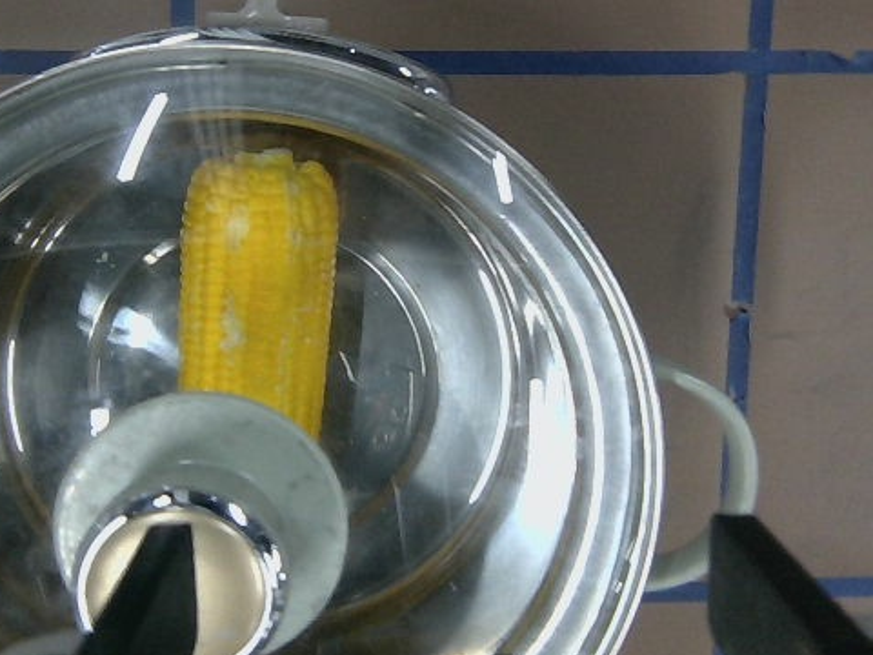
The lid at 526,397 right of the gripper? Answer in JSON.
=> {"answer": true}
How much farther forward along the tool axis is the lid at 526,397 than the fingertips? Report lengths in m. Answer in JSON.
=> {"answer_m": 0.128}
